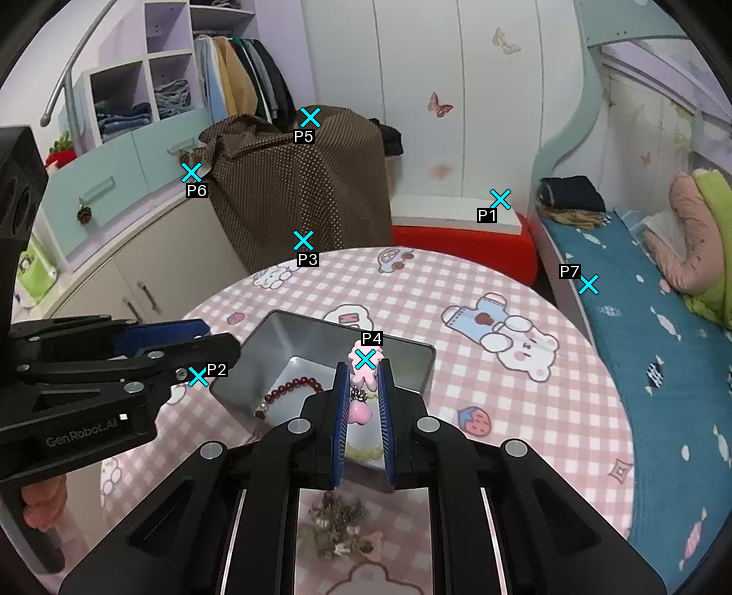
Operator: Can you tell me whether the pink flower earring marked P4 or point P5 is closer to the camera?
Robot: pink flower earring marked P4
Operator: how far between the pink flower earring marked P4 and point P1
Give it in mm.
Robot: 1534
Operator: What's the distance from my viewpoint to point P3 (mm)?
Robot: 831
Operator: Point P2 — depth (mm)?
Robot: 105
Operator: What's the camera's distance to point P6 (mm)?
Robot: 812
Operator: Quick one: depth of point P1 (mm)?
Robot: 1324
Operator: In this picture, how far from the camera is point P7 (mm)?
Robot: 710
